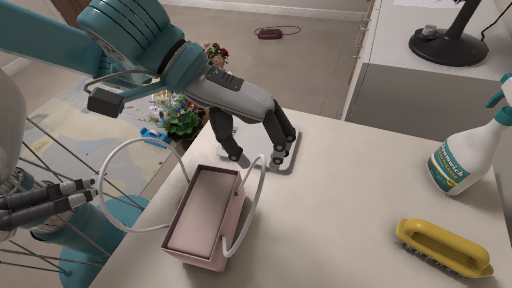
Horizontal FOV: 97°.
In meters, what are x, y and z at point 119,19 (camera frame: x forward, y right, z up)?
(0.215, -0.129, 0.118)

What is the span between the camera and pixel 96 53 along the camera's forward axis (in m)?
0.429

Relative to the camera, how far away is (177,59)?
0.238m

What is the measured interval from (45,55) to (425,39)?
95.4 centimetres

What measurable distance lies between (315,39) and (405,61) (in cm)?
196.1

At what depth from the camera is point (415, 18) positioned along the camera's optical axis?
0.857 m

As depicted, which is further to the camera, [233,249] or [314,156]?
[314,156]

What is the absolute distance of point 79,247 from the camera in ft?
2.733

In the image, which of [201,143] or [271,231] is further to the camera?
[201,143]

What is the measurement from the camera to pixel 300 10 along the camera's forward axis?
108.56 inches

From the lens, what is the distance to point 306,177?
60.6 cm

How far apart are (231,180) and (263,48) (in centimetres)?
222.1

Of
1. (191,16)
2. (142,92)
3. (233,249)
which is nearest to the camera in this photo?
(142,92)

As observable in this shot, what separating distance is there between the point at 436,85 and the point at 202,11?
127.70 inches

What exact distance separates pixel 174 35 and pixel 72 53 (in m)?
0.285

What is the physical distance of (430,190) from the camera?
556 millimetres

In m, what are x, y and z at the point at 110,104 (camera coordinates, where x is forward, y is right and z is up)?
(0.204, -0.131, 0.036)

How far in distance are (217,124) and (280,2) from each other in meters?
3.073

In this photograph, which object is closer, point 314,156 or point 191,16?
point 314,156

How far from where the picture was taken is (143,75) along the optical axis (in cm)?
36.7

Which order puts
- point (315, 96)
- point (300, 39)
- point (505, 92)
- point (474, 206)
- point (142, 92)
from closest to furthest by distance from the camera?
1. point (142, 92)
2. point (505, 92)
3. point (474, 206)
4. point (315, 96)
5. point (300, 39)

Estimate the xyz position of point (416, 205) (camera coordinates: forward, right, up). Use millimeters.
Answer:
(536, 379, -145)

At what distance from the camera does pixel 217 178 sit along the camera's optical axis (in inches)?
19.85
